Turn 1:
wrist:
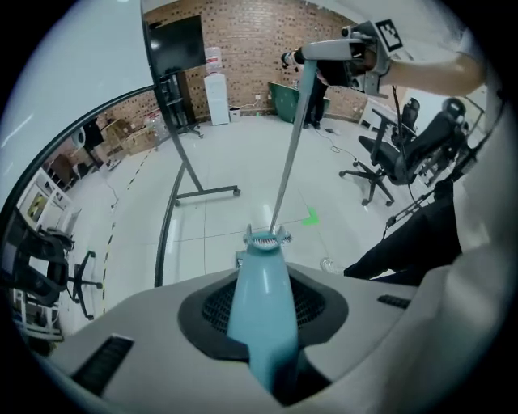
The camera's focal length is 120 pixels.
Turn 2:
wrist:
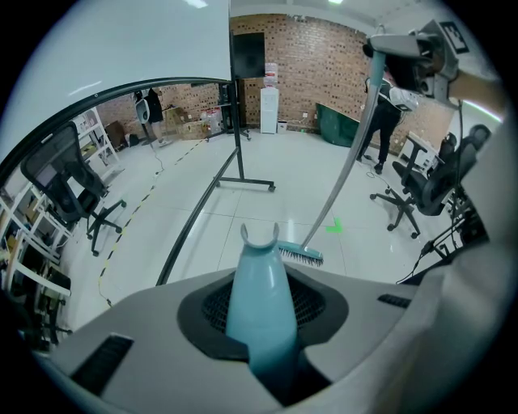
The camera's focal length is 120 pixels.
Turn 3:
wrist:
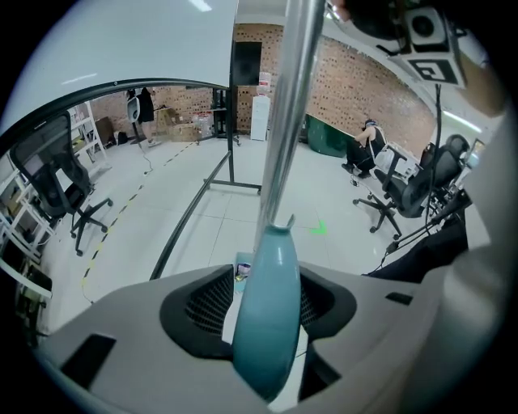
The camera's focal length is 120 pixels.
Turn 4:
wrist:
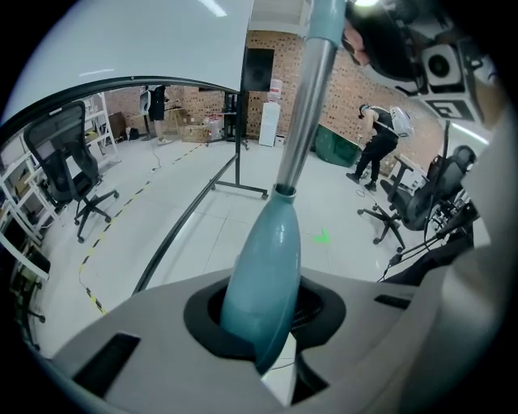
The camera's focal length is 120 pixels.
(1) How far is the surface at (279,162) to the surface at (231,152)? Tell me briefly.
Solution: 78.7cm
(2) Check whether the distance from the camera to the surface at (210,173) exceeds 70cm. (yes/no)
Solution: Yes.
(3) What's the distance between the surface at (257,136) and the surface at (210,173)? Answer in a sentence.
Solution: It comes to 179.8cm.
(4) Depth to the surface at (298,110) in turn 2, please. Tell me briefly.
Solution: 205.3cm or so.
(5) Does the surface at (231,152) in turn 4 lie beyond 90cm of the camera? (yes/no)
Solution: Yes.
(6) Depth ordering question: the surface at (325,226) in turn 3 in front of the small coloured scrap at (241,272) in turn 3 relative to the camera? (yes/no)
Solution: No.
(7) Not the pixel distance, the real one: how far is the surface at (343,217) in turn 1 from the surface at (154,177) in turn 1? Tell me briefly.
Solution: 192.1cm
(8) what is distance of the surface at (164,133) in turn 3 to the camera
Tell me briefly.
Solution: Around 223.5cm.
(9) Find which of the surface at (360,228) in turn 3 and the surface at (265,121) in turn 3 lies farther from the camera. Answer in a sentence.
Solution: The surface at (265,121) in turn 3 is farther.
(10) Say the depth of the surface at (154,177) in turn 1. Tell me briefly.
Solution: 111.6cm from the camera.
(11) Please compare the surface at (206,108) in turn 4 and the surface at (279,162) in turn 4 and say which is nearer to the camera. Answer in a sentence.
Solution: The closer one is the surface at (279,162) in turn 4.
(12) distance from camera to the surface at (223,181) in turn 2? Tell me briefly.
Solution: About 117.1cm from the camera.
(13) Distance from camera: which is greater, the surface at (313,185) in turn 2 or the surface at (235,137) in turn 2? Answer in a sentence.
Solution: The surface at (313,185) in turn 2 is the farther one.
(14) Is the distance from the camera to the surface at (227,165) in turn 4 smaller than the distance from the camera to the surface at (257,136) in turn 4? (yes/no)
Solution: Yes.
